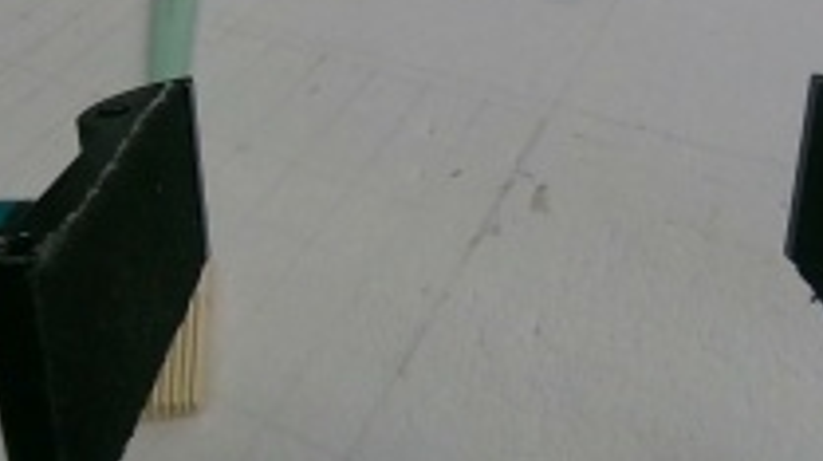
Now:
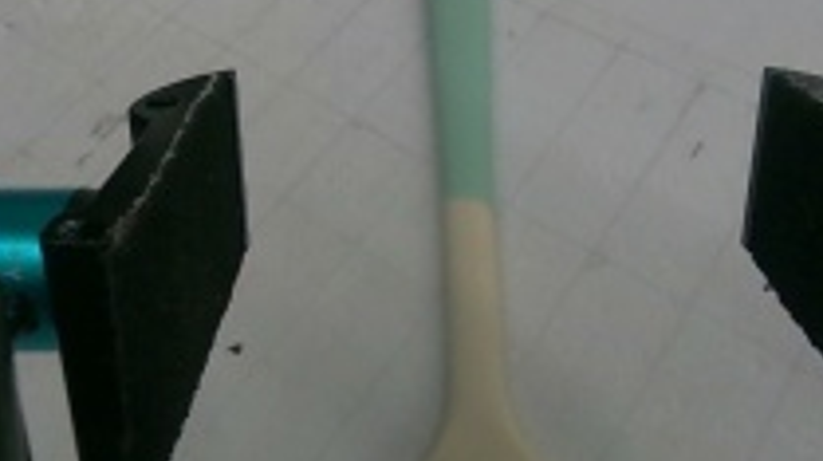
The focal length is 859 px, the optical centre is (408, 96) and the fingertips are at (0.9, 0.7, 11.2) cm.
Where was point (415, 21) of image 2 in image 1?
[144, 40]
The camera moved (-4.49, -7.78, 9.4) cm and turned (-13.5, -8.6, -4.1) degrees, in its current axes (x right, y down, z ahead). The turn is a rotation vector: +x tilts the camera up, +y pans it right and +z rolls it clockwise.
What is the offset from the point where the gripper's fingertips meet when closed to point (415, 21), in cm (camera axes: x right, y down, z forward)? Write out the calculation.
Same point in image 1: (144, 40)
Lens distortion: small
Corrected for the turn = (144, 40) rotated by (13.5, 8.6, 4.1) degrees = (284, -180)
Disparity in y = -180 - 21 = -201 px
Pixels from centre = -180 - 96 = -276 px
Depth = (focal length * move down - pixels from centre * move ahead) / disparity = (859 * (-7.78) - (-276) * 9.4) / (-201) = (-6683.02 - (-2594.4)) / (-201) = -4088.62 / (-201) = 20.3 cm
Right of the camera = (x - centre x) * depth / focal length = (415 - 408) * 20.3 / 859 = 0.2 cm
Down from the camera = (y - centre y) * depth / focal length = (21 - 96) * 20.3 / 859 = -1.8 cm
From the fingertips = (right, down, depth) - fingertips = (0.2, -1.8, 20.3) - (0.9, 0.7, 11.2) = (-0.7, -2.5, 9.1) cm
If I closed now, would that point be between the fingertips? no
